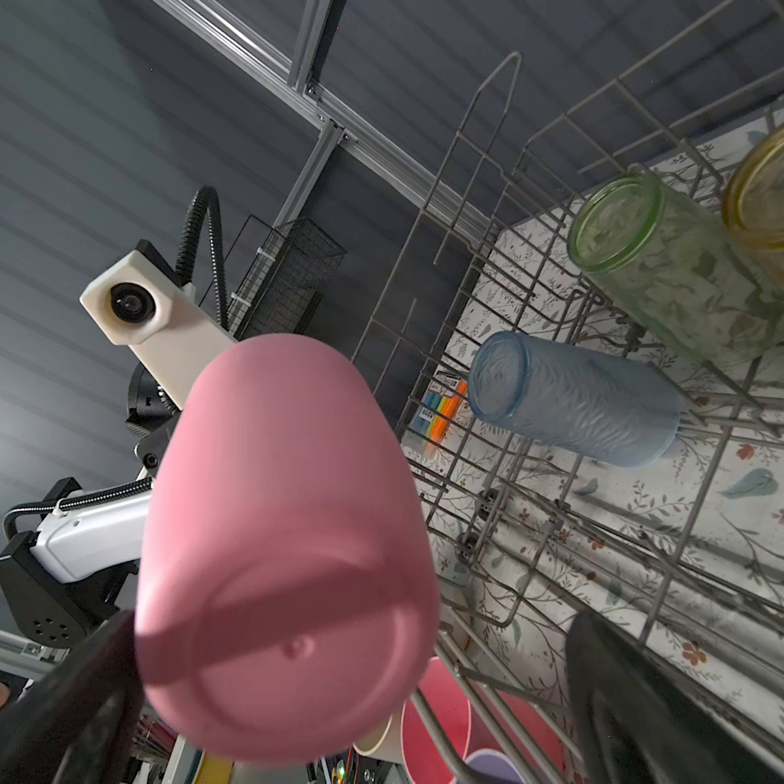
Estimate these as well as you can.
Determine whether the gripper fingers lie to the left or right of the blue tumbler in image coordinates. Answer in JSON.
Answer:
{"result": "left"}
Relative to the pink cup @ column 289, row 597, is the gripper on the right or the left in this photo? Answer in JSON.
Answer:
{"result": "right"}
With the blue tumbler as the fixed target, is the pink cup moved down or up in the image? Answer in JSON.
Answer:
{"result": "up"}
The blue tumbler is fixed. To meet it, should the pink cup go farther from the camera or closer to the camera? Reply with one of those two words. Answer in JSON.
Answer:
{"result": "farther"}
